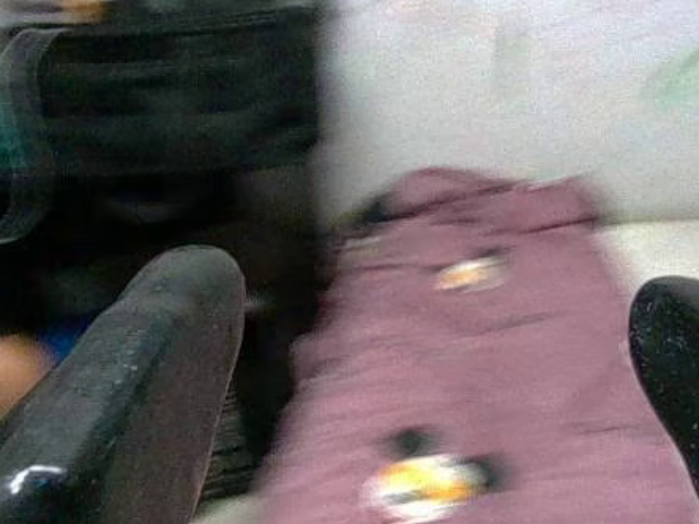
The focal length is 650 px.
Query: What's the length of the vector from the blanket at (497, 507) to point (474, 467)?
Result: 6.0 cm
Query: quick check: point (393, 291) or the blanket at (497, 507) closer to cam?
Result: the blanket at (497, 507)
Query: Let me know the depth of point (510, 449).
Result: 63.7 cm
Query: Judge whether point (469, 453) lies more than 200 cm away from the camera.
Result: no
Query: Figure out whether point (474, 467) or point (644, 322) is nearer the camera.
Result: point (644, 322)
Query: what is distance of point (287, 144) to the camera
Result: 94.1 cm
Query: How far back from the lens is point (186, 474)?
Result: 8.0 cm
